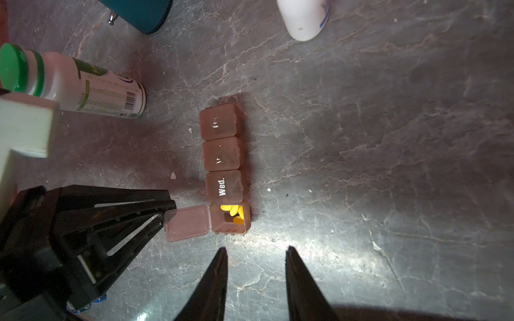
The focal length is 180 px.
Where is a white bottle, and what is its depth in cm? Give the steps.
Position in the image: (52, 76)
Edge pixels: (61, 109), (78, 60)
Size in the image = √((78 − 61)² + (109 − 60)²) = 52 px
Actual size ≈ 4.8 cm
Depth = focal length × actual size ÷ size in the image = 180 × 4.8 ÷ 52 = 16.6 cm
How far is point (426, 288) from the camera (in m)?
0.129
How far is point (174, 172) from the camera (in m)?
0.225
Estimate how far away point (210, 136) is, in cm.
17.3
